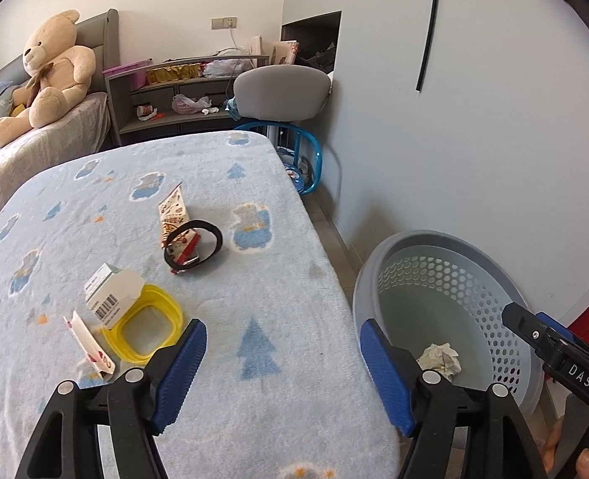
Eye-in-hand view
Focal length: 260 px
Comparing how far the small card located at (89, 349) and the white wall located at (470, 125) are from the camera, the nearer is the small card.
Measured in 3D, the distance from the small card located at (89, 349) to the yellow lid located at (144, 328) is 2.4 inches.
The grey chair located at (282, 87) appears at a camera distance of 31.3 inches.
